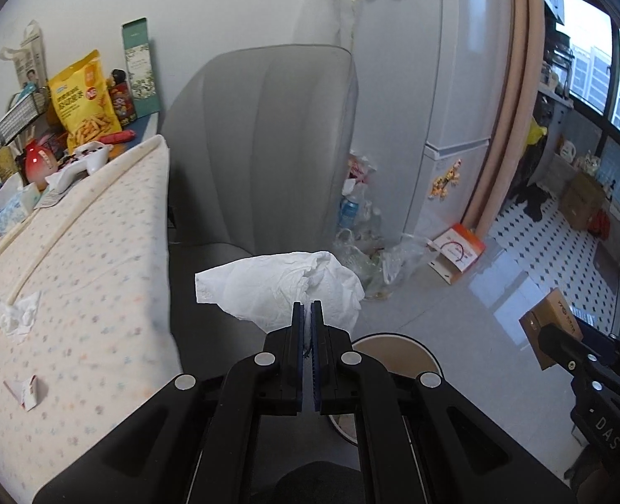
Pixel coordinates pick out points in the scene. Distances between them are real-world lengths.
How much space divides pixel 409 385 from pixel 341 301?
8.3 cm

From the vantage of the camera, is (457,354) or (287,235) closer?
(287,235)

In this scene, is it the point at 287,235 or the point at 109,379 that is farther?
the point at 287,235

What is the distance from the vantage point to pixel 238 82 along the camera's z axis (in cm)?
42.0

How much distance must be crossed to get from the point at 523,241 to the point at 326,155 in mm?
1655

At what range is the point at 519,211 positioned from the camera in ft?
4.67

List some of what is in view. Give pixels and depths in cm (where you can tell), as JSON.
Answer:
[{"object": "small red-and-white wrapper", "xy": [28, 391]}, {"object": "grey chair", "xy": [263, 145], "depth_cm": 43.8}, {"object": "desk", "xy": [97, 245], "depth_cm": 23.6}, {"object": "large white paper tissue", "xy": [280, 286]}, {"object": "crumpled white tissue", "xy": [14, 317]}]

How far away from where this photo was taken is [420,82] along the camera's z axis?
2.004 ft

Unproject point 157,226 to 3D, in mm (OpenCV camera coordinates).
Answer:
(-187, -30, 273)

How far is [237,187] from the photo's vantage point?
0.53 meters

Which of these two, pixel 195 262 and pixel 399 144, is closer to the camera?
pixel 195 262

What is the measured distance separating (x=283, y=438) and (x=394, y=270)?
25.93 inches

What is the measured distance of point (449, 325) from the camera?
3.026 feet

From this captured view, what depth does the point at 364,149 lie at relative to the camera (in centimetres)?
101.4

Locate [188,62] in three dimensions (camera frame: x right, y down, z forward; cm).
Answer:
(-42.2, -66.1, 63.7)

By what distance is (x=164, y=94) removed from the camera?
67.2 centimetres

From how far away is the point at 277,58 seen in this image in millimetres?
372

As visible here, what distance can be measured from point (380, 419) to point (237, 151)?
525 millimetres
